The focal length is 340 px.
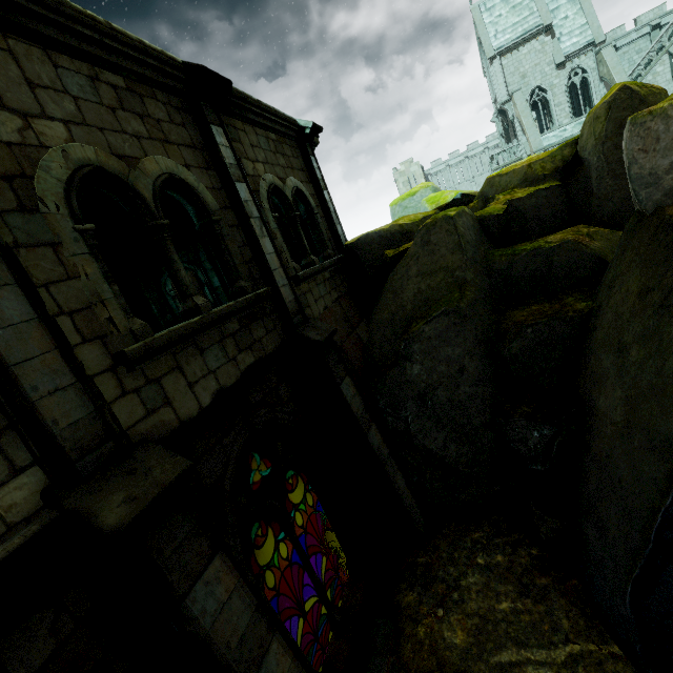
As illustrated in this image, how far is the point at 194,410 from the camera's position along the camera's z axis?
12.4 ft

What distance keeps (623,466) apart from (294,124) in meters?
9.04

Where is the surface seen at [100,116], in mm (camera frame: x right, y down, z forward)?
(-2590, -2417, 3691)

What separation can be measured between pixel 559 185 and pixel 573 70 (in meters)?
35.3

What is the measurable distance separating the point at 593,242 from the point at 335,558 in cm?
857

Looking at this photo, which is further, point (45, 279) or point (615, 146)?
point (615, 146)

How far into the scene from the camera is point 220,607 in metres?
3.05

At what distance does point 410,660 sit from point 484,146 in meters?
77.4

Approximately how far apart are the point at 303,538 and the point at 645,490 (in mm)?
7389

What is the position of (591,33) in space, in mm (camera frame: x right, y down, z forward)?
(22557, -26836, 29766)

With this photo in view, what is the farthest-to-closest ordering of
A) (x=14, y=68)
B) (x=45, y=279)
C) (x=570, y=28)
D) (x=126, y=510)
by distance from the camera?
(x=570, y=28), (x=14, y=68), (x=45, y=279), (x=126, y=510)

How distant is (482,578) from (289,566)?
4493 millimetres

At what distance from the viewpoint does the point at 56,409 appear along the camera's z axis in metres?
2.69

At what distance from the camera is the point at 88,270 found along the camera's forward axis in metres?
3.16

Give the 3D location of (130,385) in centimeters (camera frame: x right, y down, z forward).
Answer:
(-197, 47, 323)

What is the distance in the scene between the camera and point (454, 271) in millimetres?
6832

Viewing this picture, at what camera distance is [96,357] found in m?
3.02

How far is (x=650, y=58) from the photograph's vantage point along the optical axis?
1166 inches

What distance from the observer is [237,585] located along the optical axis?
128 inches

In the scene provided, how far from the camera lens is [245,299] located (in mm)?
4789

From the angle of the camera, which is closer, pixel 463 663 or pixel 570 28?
pixel 463 663

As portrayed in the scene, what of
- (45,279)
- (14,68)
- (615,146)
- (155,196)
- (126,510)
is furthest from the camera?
(615,146)

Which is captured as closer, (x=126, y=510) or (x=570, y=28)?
(x=126, y=510)
